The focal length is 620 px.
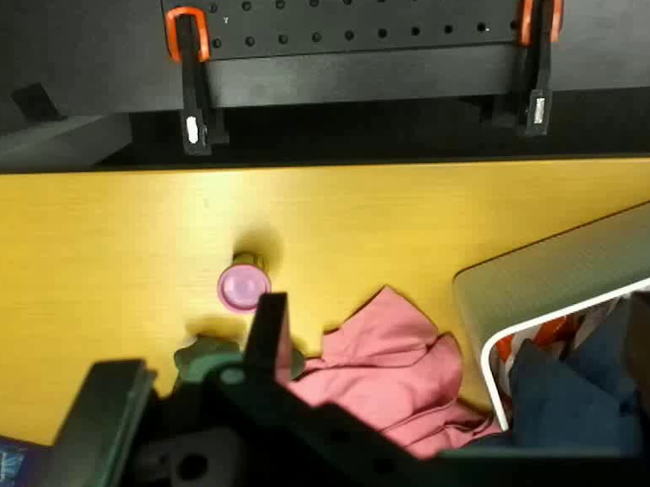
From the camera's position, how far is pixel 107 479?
86 millimetres

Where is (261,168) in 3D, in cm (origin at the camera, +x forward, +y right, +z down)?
(60.6, -6.1, -7.3)

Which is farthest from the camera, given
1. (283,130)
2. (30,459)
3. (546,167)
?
(283,130)

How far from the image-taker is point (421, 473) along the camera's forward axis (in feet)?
0.267

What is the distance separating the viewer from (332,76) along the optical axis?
50.1 centimetres

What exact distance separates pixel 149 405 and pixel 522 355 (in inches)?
16.91

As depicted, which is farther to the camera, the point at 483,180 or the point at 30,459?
the point at 30,459

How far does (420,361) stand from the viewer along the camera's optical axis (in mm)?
656

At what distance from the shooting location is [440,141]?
4.435 ft

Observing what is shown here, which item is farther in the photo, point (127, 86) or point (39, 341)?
point (39, 341)

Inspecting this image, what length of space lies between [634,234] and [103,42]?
1.591 ft

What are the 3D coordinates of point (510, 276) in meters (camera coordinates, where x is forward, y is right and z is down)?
(0.574, 0.175, 0.031)

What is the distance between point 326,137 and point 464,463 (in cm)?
129.0

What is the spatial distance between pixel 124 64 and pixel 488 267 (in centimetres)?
38.2

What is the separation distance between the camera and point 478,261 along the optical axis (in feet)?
2.071

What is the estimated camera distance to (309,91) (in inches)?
19.95

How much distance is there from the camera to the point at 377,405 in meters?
0.677

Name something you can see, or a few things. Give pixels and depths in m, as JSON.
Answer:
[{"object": "yellow container", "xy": [243, 287], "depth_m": 0.585}, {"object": "pink shirt", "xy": [393, 352], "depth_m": 0.656}, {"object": "yellow-topped table", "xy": [23, 285], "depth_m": 0.644}]
